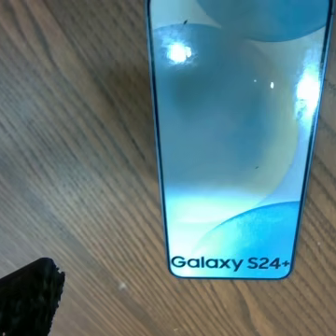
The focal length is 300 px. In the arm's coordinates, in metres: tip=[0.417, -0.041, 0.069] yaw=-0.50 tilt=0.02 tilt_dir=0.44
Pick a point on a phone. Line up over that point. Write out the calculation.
Phone: pixel (240, 140)
Spot straight below the gripper: (204, 180)
Offset right in the picture ~ 0.018 m
Offset up in the picture ~ 0.022 m
Picture right, in the arm's axes = (cos(yaw), sin(yaw)) = (cos(-0.50), sin(-0.50)) = (0.878, -0.479)
Picture up, in the arm's axes = (-sin(yaw), cos(yaw)) = (0.479, 0.878)
Move = offset right * picture right + offset up * picture up = 0.018 * (0.878, -0.479) + 0.022 * (0.479, 0.878) = (0.026, 0.011) m
Goal = tip + move = (0.417, -0.041) + (0.026, 0.011) = (0.443, -0.030) m
Length of the move = sqrt(0.026**2 + 0.011**2) = 0.028 m
Lined up before the move (within 0.02 m)? 0.028 >= 0.02, so no
